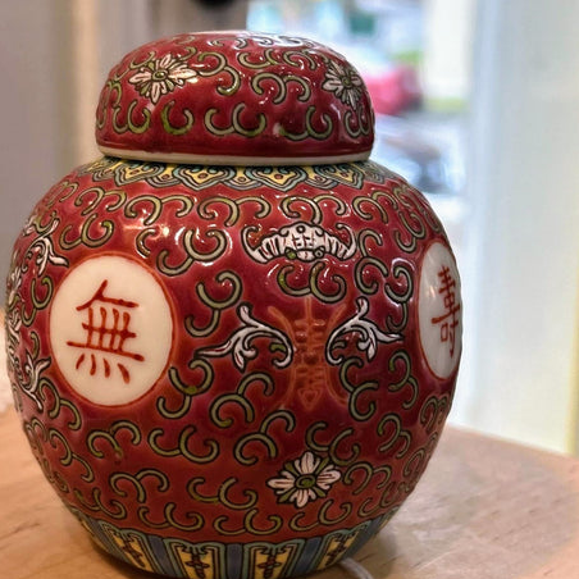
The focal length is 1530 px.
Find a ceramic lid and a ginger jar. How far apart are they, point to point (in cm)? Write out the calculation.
Ceramic lid: pixel (235, 101), depth ≈ 36.1 cm
Ginger jar: pixel (233, 317), depth ≈ 34.6 cm
Gap across the image ≈ 5.1 cm
Depth gap = 36.1 − 34.6 = 1.5 cm
Distance = √(gap across the image² + depth gap²) = √(5.1² + 1.5²) = 5.3 cm
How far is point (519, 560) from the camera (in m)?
0.402
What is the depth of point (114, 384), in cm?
35.5
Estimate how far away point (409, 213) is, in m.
0.374
